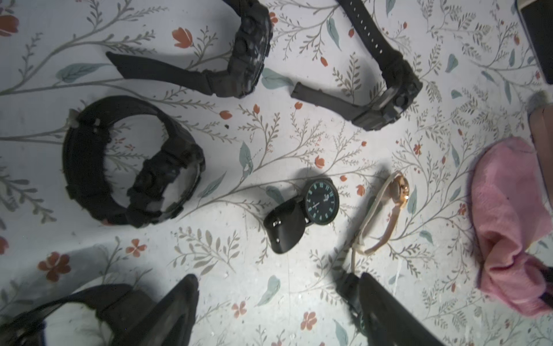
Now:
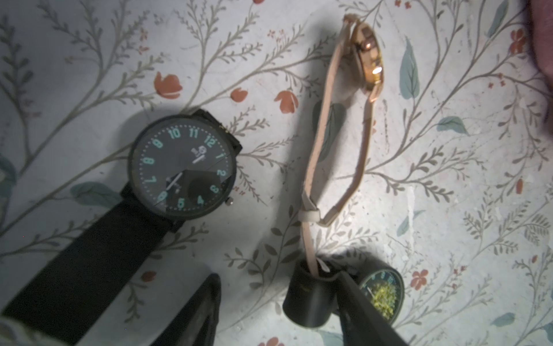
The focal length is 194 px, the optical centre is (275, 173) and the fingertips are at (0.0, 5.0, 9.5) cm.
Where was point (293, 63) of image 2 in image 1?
[368, 174]
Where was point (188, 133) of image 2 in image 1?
[325, 187]
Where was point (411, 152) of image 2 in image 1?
[405, 240]
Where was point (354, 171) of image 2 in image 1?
[380, 237]
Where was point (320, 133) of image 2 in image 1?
[372, 211]
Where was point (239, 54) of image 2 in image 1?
[349, 162]
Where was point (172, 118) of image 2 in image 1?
[320, 177]
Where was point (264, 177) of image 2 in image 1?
[340, 220]
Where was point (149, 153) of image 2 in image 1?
[311, 189]
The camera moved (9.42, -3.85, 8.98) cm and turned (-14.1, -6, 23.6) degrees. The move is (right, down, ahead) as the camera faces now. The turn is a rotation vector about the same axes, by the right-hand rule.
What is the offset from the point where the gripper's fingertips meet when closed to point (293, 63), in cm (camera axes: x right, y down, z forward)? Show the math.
Same point in image 1: (368, 174)
Lens distortion: small
With the camera's turn undone = (368, 174) rotated by (14.1, 6, -23.6) degrees = (381, 78)
Shift in x = 381 − 293 = 88 px
Pixels from centre = 381 − 275 = 106 px
Depth = (focal length × move right − pixels from centre × move ahead) / shift = (194 × 9.42 − 106 × 8.98) / 88 = (1827.48 − 951.88) / 88 = 875.6 / 88 = 10.0 cm
Right of the camera ≈ 0.9 cm
Down from the camera ≈ -5.3 cm
Offset = (right, down, depth) − fingertips = (0.9, -5.3, 10.0) − (0.0, 5.0, 9.5) = (0.9, -10.3, 0.5) cm
Would closing now pinch that exact spot? no
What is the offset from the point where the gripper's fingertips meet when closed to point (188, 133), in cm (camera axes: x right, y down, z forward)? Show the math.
Same point in image 1: (325, 187)
Lens distortion: small
With the camera's turn undone = (325, 187) rotated by (14.1, 6, -23.6) degrees = (340, 113)
Shift in x = 340 − 188 = 152 px
Pixels from centre = 340 − 275 = 65 px
Depth = (focal length × move right − pixels from centre × move ahead) / shift = (194 × 9.42 − 65 × 8.98) / 152 = (1827.48 − 583.7) / 152 = 1243.78 / 152 = 8.2 cm
Right of the camera = (x − centre x) × depth / focal length = (188 − 275) × 8.2 / 194 = -3.7 cm
Down from the camera = (y − centre y) × depth / focal length = (133 − 173) × 8.2 / 194 = -1.7 cm
Offset = (right, down, depth) − fingertips = (-3.7, -1.7, 8.2) − (0.0, 5.0, 9.5) = (-3.7, -6.7, -1.3) cm
Would closing now pinch that exact spot? no
